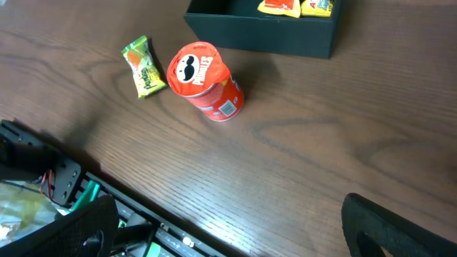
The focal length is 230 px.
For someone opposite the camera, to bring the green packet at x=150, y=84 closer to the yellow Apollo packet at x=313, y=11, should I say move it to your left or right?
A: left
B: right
A: left
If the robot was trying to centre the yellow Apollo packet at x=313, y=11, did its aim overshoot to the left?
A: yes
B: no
A: yes
